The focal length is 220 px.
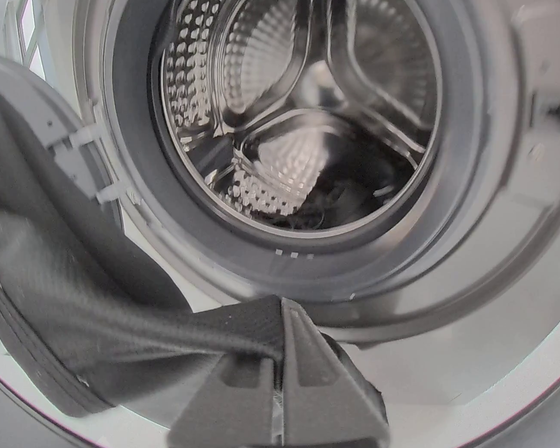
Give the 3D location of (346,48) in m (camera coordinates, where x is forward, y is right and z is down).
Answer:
(0.278, 0.110, -0.273)

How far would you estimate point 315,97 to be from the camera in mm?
351

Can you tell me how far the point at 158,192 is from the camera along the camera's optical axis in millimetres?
243

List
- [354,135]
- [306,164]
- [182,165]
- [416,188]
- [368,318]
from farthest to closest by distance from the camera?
1. [306,164]
2. [354,135]
3. [182,165]
4. [368,318]
5. [416,188]

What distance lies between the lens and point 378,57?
0.914ft

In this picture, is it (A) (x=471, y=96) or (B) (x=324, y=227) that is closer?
(A) (x=471, y=96)

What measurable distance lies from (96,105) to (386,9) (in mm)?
440

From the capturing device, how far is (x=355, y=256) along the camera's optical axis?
0.196 m

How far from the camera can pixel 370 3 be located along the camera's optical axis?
0.752 feet

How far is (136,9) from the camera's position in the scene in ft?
0.363

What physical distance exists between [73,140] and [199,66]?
298mm

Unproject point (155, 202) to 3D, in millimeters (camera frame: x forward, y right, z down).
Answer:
(237, -144, -21)

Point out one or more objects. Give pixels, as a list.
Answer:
- fabric (118, 334)

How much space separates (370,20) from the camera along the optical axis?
0.246 metres

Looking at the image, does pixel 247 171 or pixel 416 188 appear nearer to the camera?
pixel 416 188

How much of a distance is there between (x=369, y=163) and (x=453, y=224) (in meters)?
0.324

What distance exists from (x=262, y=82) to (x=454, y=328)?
0.467m

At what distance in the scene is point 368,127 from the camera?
35.7cm
